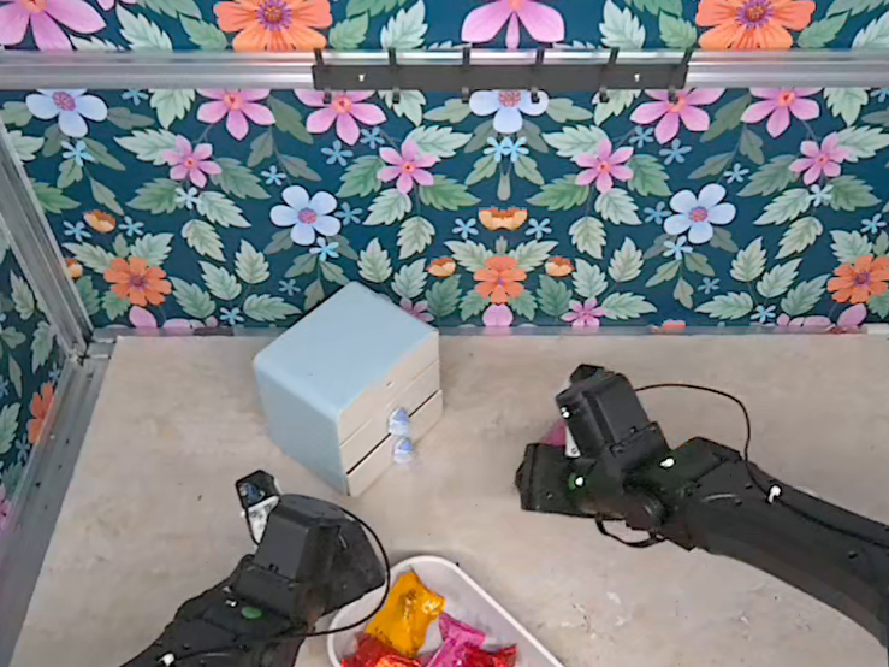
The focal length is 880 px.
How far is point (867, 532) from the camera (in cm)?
55.5
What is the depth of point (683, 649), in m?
0.936
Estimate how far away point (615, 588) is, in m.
0.983
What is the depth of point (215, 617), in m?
0.636
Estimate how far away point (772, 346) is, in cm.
123.1
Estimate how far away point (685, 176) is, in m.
1.082
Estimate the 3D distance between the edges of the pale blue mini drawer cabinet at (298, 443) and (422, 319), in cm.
20.2
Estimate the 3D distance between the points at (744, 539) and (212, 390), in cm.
77.2
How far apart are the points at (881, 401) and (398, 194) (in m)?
0.685
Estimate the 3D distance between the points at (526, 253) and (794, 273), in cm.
36.8
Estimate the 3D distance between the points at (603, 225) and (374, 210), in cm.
29.5
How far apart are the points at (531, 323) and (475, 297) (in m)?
0.095
